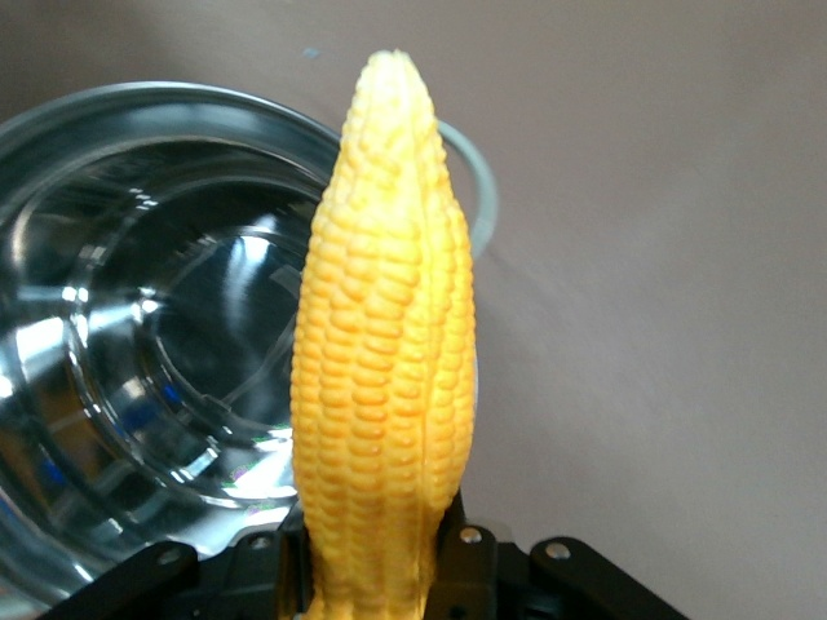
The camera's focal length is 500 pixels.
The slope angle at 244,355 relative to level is 5 degrees.
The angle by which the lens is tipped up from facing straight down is 7 degrees.
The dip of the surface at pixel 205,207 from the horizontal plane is 61 degrees.
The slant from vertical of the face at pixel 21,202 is 16 degrees.
